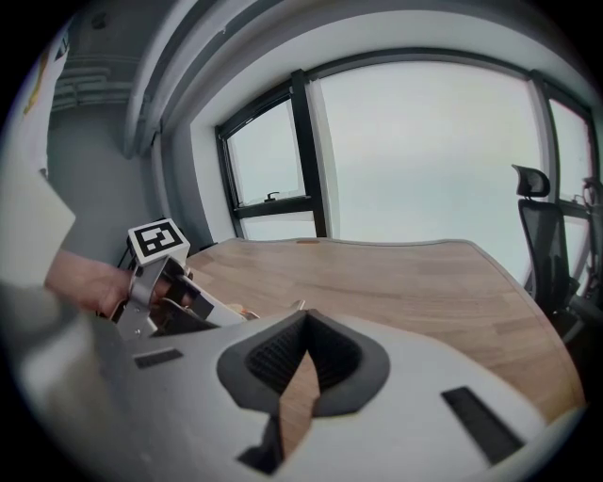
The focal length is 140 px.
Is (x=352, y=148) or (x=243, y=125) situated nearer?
(x=352, y=148)

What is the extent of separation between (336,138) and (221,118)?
1081mm

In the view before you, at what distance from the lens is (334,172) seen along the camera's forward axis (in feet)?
2.81

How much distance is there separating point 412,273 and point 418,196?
2.045 feet

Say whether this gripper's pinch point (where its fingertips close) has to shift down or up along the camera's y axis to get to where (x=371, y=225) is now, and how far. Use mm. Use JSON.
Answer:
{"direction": "up", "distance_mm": 140}

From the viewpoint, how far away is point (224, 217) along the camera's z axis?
124.6 centimetres

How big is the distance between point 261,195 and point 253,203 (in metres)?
0.12

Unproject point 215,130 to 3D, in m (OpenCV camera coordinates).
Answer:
(-0.879, -1.065, 1.052)

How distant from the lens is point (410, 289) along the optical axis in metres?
0.26

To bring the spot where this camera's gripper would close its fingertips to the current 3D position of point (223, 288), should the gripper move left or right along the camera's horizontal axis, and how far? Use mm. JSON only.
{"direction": "left", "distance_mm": 238}

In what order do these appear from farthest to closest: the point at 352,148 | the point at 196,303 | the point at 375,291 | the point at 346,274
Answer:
1. the point at 352,148
2. the point at 346,274
3. the point at 375,291
4. the point at 196,303

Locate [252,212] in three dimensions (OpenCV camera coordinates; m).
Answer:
(-0.482, -0.243, 1.235)

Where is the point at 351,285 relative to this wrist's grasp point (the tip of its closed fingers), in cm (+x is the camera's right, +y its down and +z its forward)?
(11.7, 5.8, 21.1)

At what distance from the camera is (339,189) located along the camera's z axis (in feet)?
2.89

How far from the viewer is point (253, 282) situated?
0.39 m

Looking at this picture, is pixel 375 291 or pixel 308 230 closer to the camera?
pixel 375 291

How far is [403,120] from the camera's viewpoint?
55.5cm

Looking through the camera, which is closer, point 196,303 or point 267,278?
point 196,303

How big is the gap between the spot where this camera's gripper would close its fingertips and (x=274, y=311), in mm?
206

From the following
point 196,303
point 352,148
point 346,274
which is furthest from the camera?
point 352,148

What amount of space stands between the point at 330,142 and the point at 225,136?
1011 millimetres

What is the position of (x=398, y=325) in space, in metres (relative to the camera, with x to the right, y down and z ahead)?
(0.156, 0.145, 0.192)

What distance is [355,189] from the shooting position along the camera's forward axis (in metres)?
0.83

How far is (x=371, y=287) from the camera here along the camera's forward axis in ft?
0.97

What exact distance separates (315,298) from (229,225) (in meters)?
1.28

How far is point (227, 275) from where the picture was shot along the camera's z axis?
460 millimetres

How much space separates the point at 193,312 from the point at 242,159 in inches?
53.96
